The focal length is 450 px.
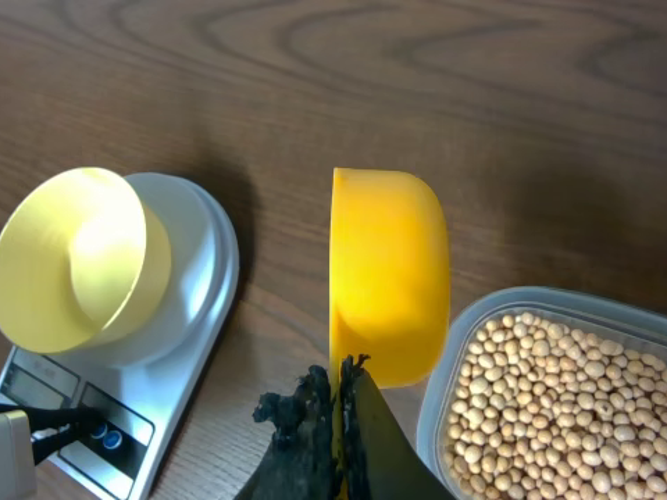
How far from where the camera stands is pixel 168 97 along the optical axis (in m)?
0.400

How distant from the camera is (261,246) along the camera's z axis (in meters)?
0.333

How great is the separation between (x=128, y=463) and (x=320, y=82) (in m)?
0.311

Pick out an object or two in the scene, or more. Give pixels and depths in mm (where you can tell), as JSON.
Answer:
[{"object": "yellow scoop", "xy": [389, 271]}, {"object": "beans", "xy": [605, 403], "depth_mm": 210}]

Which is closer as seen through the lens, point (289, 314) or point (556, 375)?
point (556, 375)

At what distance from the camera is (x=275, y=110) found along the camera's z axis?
1.202 feet

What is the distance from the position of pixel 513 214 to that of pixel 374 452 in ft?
0.851

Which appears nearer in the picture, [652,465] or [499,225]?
[652,465]

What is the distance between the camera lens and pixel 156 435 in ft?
0.953

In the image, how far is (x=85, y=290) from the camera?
0.314 m

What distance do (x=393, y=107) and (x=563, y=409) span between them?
23.0 cm

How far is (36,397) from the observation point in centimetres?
32.3

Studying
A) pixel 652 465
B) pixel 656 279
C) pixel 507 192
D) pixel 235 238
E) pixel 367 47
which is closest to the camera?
pixel 652 465

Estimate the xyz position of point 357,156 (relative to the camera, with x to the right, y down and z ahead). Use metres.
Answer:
(0.018, -0.070, 0.335)

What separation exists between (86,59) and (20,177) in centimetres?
13.5

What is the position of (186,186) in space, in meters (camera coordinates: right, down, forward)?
(-0.106, -0.046, 0.322)

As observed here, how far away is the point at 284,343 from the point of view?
308mm

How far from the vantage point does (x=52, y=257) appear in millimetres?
314
